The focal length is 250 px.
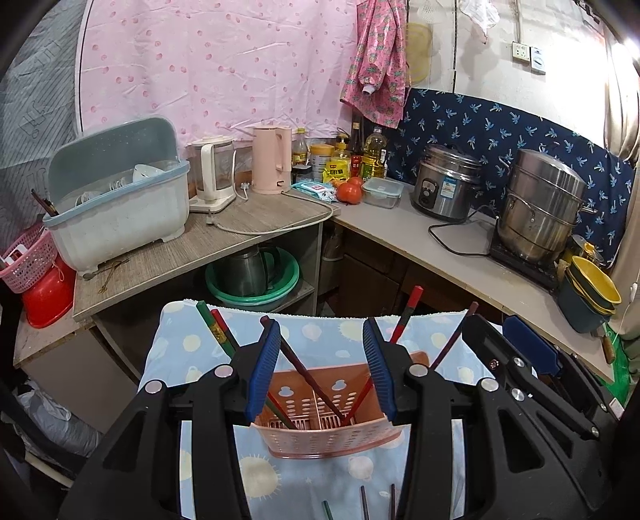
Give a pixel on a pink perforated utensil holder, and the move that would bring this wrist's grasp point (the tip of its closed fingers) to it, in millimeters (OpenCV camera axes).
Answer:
(326, 424), offset (8, 194, 157)

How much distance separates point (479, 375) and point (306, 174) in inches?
37.07

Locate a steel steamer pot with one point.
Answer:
(540, 204)

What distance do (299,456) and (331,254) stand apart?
82.6 cm

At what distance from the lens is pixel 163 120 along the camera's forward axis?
1.570ft

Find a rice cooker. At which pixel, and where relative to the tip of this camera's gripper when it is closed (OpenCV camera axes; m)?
(448, 184), offset (0.457, -0.303, 0.636)

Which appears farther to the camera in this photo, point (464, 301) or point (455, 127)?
point (455, 127)

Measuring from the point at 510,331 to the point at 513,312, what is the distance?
477 millimetres

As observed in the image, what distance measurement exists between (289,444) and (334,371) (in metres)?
0.099

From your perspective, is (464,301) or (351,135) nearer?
(464,301)

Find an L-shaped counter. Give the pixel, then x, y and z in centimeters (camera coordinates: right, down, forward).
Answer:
(400, 224), at (26.9, -11.9, 79.7)

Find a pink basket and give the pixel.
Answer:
(28,260)

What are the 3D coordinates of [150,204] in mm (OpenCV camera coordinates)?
(-391, -127, 456)

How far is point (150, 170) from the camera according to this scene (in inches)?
21.25

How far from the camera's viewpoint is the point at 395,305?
0.913 m

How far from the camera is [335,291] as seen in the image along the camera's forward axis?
1.191 m

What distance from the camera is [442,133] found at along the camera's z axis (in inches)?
36.99

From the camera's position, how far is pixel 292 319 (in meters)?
0.450

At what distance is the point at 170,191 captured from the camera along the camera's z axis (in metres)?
0.482

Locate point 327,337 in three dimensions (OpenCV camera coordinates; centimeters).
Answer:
(1.2, 13.8, 42.5)

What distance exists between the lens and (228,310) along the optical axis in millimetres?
456

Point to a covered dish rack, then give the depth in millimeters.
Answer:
[120,200], 392 millimeters

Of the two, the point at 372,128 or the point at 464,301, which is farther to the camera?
the point at 372,128
